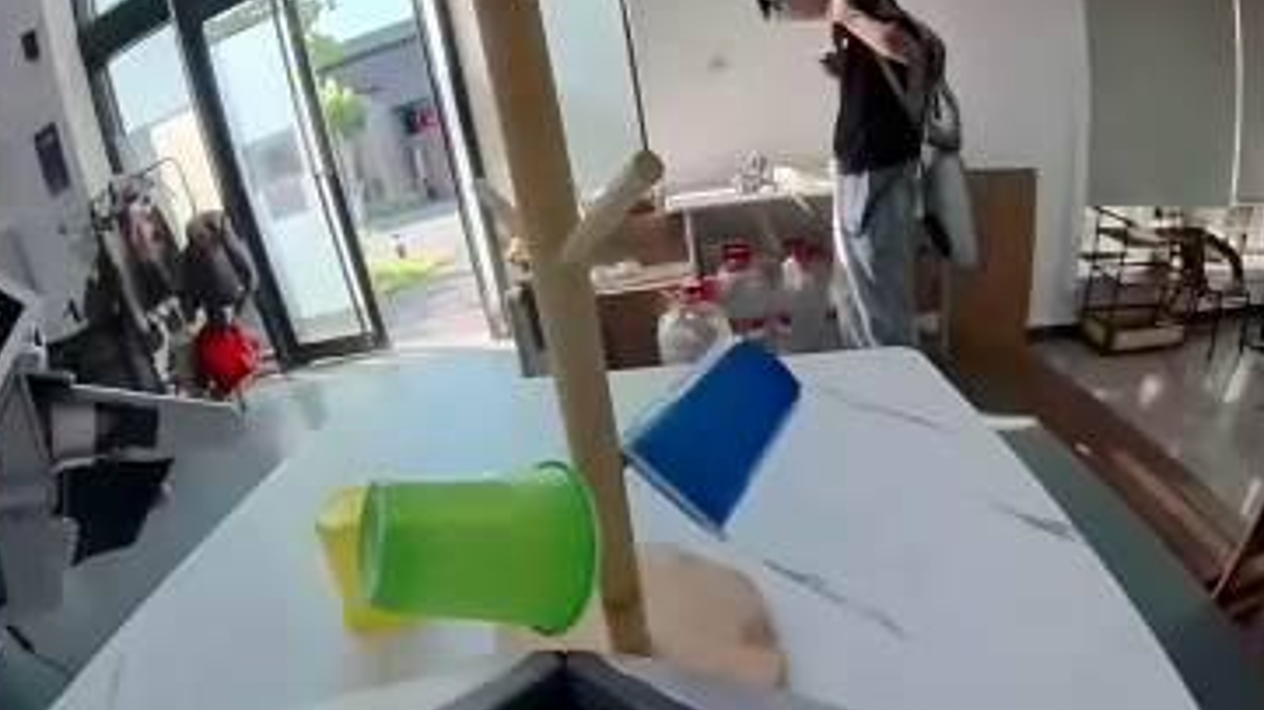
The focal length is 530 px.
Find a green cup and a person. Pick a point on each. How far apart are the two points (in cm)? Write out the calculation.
Green cup: pixel (467, 547), depth ≈ 17.5 cm
Person: pixel (873, 145), depth ≈ 138.1 cm
Offset in the image plane ≈ 125.0 cm
Depth offset = 138.1 - 17.5 = 120.6 cm
Total distance = √(offset in the image plane² + depth offset²) = √(125.0² + 120.6²) = 173.7 cm
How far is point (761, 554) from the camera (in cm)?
32.6
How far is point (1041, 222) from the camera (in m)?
2.191
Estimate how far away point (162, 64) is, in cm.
256.2
